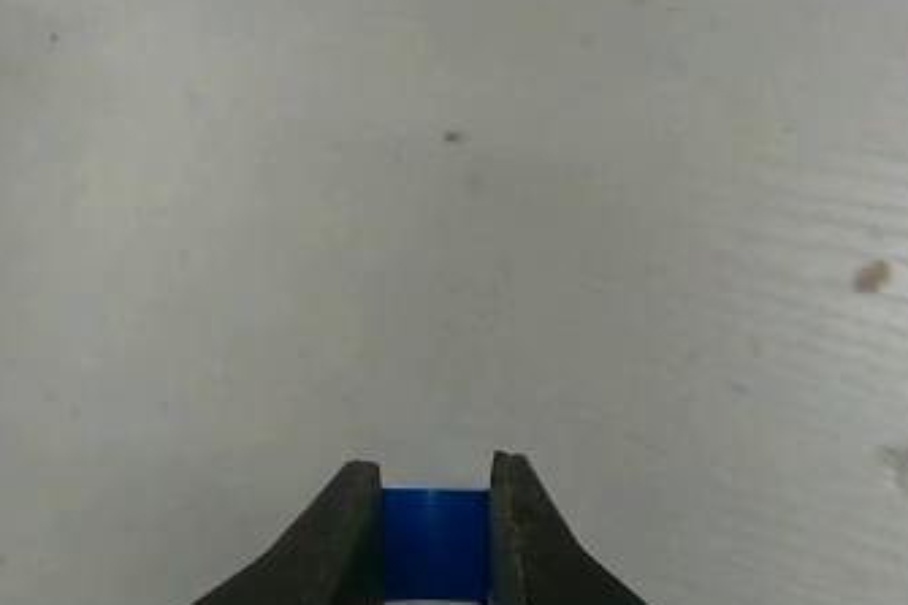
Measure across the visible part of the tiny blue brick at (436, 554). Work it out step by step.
True size ~ 1.3 cm
Opposite edges: (436, 489), (436, 598)
Size in the image = 598 - 489 = 109 px
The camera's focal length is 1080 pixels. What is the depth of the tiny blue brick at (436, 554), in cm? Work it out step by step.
Distance = focal length * true size / size in the image = 1080 * 1.3 / 109 = 12.9 cm
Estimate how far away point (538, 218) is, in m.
0.175
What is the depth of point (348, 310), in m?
0.180
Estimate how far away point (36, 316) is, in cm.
19.4
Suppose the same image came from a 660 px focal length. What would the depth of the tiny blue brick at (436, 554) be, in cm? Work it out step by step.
Distance = focal length * true size / size in the image = 660 * 1.3 / 109 = 7.9 cm
